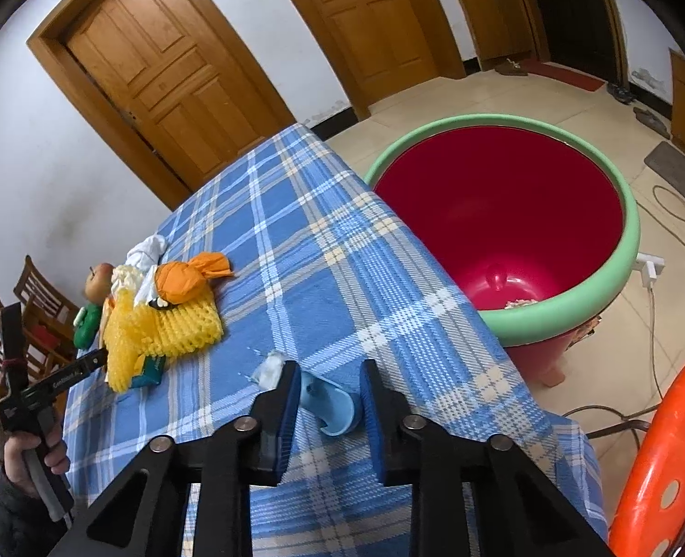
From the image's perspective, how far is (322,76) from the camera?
1.402 metres

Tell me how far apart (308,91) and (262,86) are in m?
0.283

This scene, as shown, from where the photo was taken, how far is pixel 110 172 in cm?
123.2

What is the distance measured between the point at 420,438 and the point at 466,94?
1982 mm

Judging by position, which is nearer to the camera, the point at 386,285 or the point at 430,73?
the point at 386,285

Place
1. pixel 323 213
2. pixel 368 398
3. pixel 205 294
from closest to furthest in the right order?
pixel 368 398 → pixel 205 294 → pixel 323 213

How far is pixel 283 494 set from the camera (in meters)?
0.103

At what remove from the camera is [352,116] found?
64.60 inches

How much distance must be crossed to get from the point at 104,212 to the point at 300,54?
158.2cm

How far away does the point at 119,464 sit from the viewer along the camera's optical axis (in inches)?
5.92

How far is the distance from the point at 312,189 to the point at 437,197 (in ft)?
0.508

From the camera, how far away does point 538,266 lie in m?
0.339

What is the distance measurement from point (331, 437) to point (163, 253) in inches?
13.59

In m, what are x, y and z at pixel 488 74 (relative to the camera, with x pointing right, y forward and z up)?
(1.113, 1.535, 1.561)

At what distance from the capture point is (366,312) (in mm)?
147

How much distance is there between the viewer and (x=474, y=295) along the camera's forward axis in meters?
0.404

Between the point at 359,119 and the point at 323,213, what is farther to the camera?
the point at 359,119

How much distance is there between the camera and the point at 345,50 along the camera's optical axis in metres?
1.473

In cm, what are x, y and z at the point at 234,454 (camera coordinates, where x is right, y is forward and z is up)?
(-2.7, 5.8, -4.4)

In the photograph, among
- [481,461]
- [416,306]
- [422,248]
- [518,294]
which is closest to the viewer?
[481,461]

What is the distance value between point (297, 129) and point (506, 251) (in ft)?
1.174

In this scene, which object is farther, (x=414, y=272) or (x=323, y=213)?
(x=323, y=213)

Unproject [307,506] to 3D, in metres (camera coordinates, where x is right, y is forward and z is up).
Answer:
(-0.015, 0.096, -0.101)
